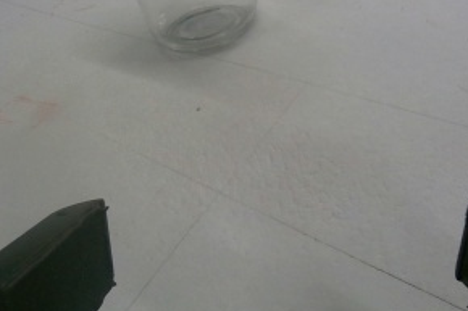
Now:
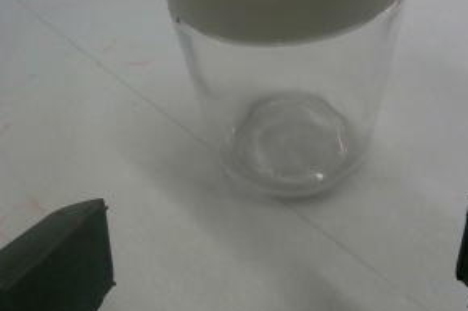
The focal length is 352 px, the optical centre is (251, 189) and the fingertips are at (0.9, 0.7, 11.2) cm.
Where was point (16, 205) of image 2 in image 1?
[8, 102]
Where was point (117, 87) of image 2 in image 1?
[70, 25]
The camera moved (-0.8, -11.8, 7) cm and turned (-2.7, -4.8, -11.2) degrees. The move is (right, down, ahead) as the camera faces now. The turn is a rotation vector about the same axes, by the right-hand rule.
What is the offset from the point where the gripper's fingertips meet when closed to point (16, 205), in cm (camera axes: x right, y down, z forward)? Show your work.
In image 1: (8, 102)
Lens distortion: small
Corrected for the turn = (8, 102) rotated by (2.7, 4.8, 11.2) degrees = (68, 48)
Parallax in y = 48 - 205 = -157 px
Pixels from centre = 48 - 189 = -141 px
Depth = (focal length × move down - pixels from centre × move ahead) / parallax = (352 × (-11.8) - (-141) × 7) / (-157) = (-4153.6 - (-987)) / (-157) = -3166.6 / (-157) = 20.2 cm
Right of the camera = (x - centre x) × depth / focal length = (16 - 251) × 20.2 / 352 = -13.5 cm
Down from the camera = (y - centre y) × depth / focal length = (205 - 189) × 20.2 / 352 = 0.9 cm
From the fingertips = (right, down, depth) - fingertips = (-13.5, 0.9, 20.2) - (0.9, 0.7, 11.2) = (-14.4, 0.2, 9.0) cm
Would the fingertips close on that exact spot? no
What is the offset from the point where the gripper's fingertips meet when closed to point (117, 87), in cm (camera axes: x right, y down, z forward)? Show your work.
In image 1: (70, 25)
Lens distortion: small
Corrected for the turn = (70, 25) rotated by (2.7, 4.8, 11.2) degrees = (138, -19)
Parallax in y = -19 - 87 = -106 px
Pixels from centre = -19 - 189 = -208 px
Depth = (focal length × move down - pixels from centre × move ahead) / parallax = (352 × (-11.8) - (-208) × 7) / (-106) = (-4153.6 - (-1456)) / (-106) = -2697.6 / (-106) = 25.4 cm
Right of the camera = (x - centre x) × depth / focal length = (117 - 251) × 25.4 / 352 = -9.7 cm
Down from the camera = (y - centre y) × depth / focal length = (87 - 189) × 25.4 / 352 = -7.4 cm
From the fingertips = (right, down, depth) - fingertips = (-9.7, -7.4, 25.4) - (0.9, 0.7, 11.2) = (-10.6, -8.1, 14.2) cm
Would the fingertips close on that exact spot? no
